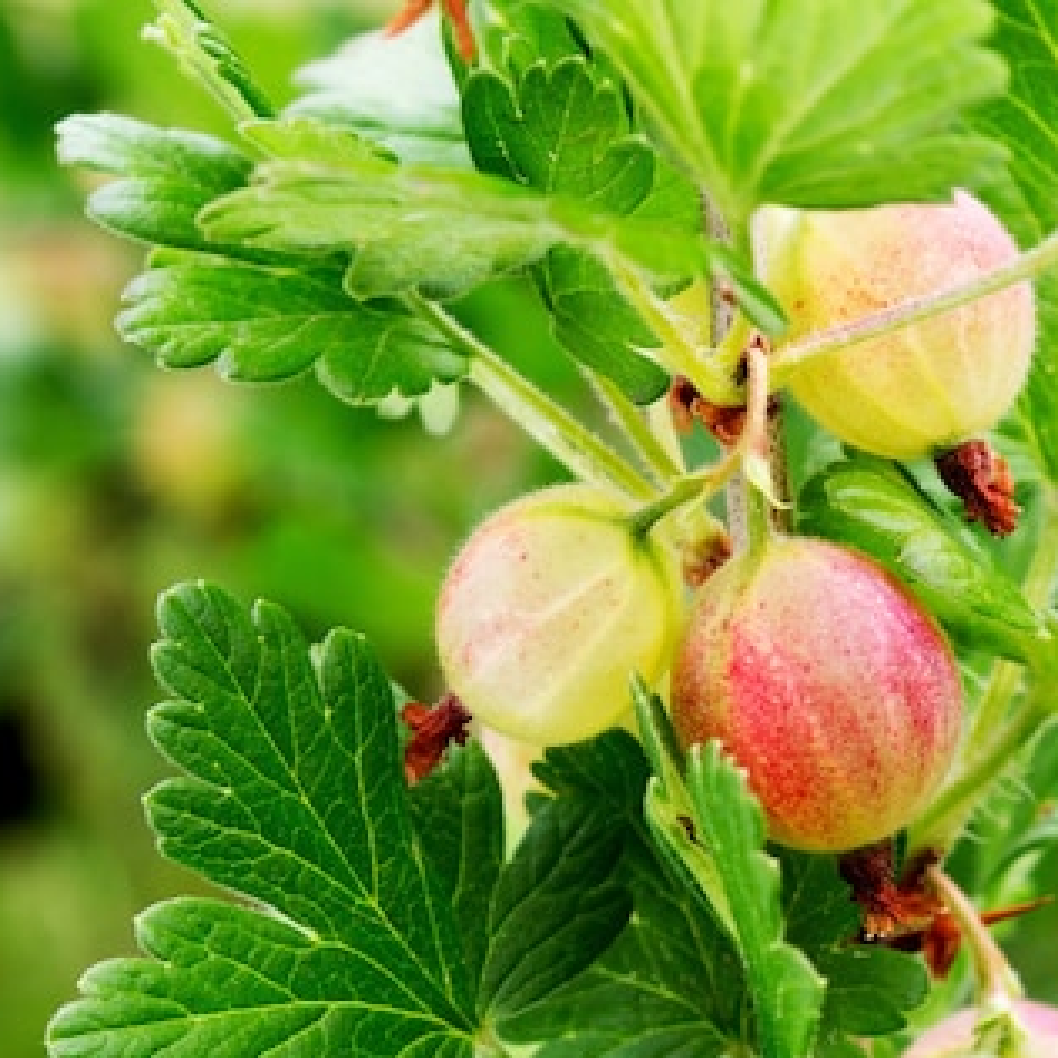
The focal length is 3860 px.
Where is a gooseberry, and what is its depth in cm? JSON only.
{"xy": [821, 691], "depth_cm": 22.5}
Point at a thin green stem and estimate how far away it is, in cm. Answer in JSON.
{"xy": [939, 299], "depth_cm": 22.0}
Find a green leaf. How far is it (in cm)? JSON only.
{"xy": [306, 949], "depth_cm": 24.6}
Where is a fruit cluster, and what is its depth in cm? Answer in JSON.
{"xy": [838, 738], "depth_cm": 22.6}
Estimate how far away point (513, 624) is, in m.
0.231
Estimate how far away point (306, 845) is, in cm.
24.5
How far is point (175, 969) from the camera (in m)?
0.240
